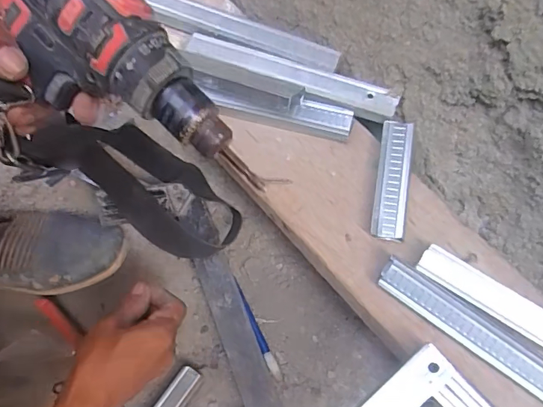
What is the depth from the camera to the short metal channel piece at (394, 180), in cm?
40.8
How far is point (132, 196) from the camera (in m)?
0.496
